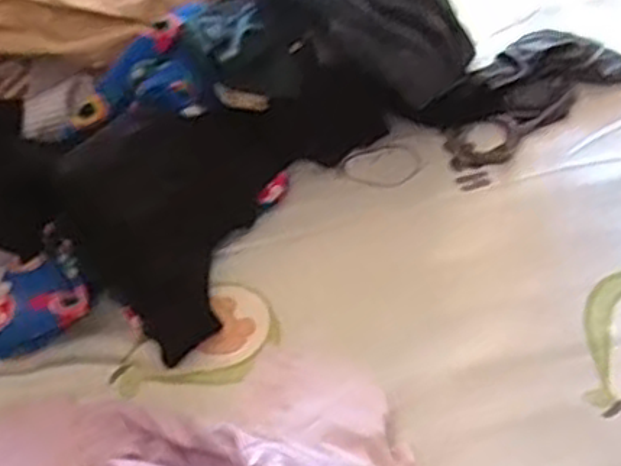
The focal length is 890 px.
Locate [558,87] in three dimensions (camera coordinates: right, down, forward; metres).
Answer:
(0.337, -0.198, 1.196)

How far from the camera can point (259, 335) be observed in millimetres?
1013

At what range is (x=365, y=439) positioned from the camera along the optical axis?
2.901ft

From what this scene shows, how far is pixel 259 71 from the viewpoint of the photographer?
1160 millimetres

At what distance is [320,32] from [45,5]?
340mm

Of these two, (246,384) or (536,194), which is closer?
(246,384)

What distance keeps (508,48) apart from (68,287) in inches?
26.00

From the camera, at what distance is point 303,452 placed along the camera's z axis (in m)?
0.858

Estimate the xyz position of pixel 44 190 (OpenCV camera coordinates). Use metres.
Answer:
(-0.310, -0.050, 1.068)

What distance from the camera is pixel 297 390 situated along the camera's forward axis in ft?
3.150

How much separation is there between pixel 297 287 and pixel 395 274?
0.384 ft

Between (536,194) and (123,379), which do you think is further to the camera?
(536,194)

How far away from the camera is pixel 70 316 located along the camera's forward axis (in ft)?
3.262

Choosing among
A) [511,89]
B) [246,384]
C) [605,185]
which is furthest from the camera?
[511,89]

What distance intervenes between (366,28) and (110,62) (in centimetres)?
32.6

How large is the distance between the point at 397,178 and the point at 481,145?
4.62 inches

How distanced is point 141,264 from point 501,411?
1.387 feet

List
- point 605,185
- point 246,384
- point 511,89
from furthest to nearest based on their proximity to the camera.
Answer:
point 511,89
point 605,185
point 246,384

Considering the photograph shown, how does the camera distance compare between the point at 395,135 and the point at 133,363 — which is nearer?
the point at 133,363

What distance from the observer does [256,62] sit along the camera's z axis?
1156 mm

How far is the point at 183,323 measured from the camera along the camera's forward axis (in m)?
1.011

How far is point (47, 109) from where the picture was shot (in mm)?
1137

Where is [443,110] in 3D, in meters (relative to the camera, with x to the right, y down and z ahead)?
(0.174, -0.160, 1.159)
